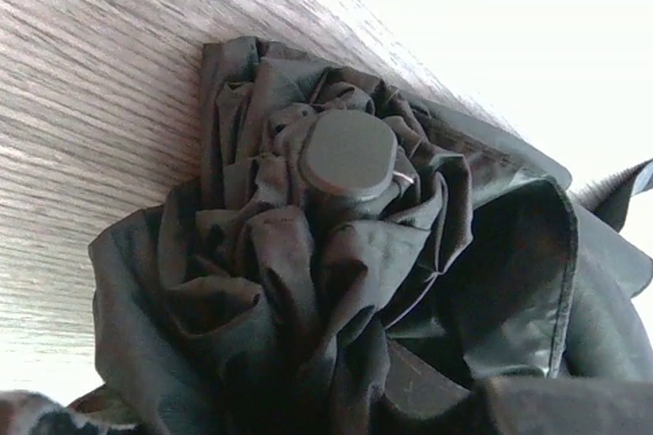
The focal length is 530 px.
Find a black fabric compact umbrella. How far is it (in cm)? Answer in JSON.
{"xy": [372, 252], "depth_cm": 9.1}
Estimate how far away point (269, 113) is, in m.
0.10
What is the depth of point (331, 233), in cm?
9.1
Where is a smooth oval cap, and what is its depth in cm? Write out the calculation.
Location: (349, 151)
Edges: (305, 145), (394, 162)
Size in the image = √((394 - 305)² + (162 - 145)²) = 91 px
Physical size ≈ 1.6 cm
Depth = focal length × physical size / size in the image = 530 × 1.6 / 91 = 9.3 cm
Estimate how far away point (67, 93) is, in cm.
10.0
